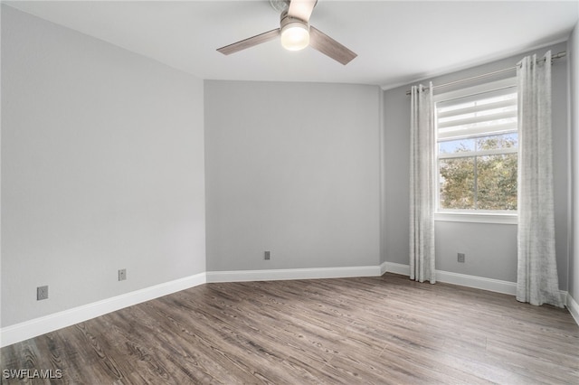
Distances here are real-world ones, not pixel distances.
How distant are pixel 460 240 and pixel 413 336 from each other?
5.87 ft

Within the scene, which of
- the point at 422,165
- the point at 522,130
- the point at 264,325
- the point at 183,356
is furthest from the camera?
the point at 422,165

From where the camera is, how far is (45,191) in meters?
2.34

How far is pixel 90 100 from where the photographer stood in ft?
8.58

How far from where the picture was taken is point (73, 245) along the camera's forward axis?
2496 millimetres

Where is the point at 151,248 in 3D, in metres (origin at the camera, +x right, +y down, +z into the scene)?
(-1.57, 0.64, 3.07)

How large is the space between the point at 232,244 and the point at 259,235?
37 cm

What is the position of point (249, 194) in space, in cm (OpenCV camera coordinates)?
(-55, 3, 368)

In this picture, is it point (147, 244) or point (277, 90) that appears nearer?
point (147, 244)

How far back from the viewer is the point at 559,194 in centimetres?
278

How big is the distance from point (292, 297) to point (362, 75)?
293 centimetres

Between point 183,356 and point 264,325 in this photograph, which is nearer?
point 183,356

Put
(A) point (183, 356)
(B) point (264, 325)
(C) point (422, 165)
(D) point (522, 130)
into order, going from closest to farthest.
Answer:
(A) point (183, 356) < (B) point (264, 325) < (D) point (522, 130) < (C) point (422, 165)

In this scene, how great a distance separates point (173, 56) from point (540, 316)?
4.56m

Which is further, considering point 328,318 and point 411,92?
point 411,92

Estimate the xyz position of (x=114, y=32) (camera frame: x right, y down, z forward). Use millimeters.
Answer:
(-1667, -1520, 2564)

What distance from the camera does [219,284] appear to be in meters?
3.53

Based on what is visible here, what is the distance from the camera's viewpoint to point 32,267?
2.26 meters

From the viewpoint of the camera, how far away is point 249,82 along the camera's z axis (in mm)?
3660

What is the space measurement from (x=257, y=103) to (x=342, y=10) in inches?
67.5

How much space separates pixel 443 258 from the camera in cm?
355

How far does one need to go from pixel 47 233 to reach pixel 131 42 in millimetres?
1986

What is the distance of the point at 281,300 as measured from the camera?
2969 millimetres
